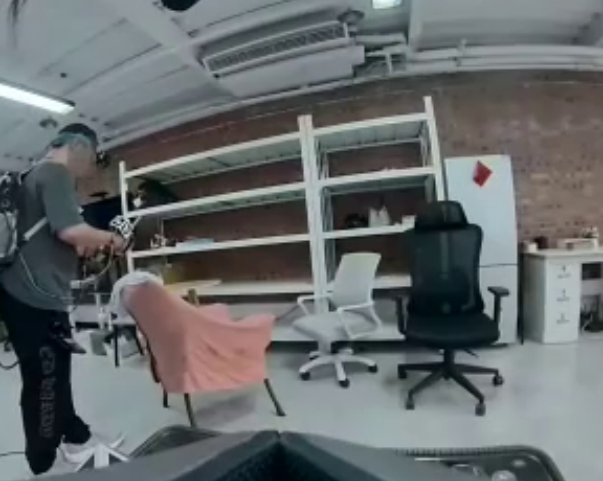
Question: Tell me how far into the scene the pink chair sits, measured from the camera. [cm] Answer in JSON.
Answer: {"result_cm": 125}

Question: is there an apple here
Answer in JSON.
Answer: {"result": false}

